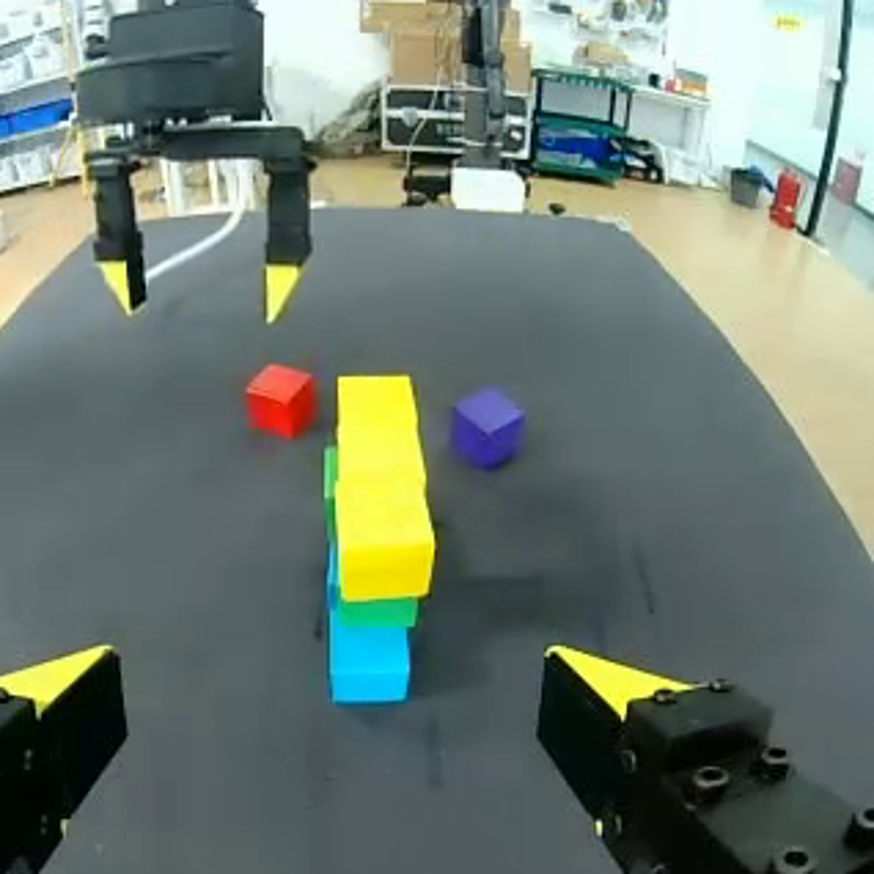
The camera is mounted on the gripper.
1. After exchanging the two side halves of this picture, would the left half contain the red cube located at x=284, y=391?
No
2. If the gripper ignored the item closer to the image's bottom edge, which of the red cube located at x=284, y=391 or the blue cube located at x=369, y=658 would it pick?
The red cube
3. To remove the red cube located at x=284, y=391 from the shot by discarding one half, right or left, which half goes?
Left
